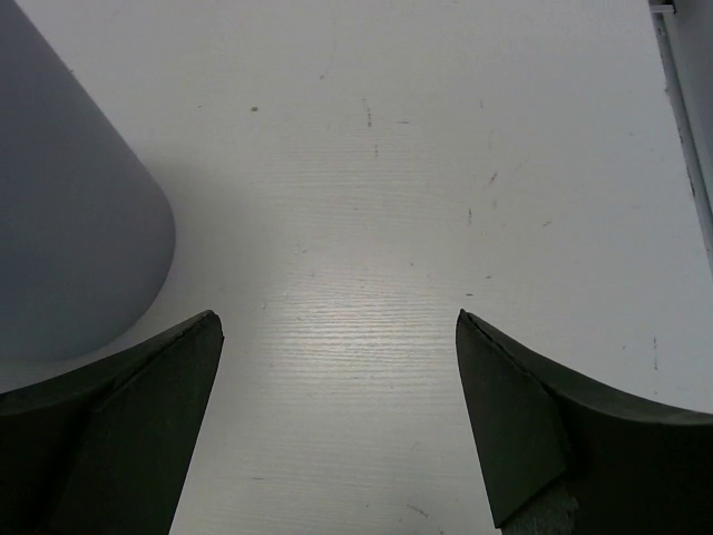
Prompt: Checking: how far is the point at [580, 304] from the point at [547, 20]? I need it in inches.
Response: 11.6 inches

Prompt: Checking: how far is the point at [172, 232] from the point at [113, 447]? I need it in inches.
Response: 12.6 inches

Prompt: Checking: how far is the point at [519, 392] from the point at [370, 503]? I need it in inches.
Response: 9.9 inches

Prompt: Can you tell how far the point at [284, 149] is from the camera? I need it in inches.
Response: 15.8 inches

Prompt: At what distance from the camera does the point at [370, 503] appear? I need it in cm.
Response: 30.4 centimetres

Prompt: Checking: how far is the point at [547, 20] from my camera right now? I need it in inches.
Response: 17.1 inches

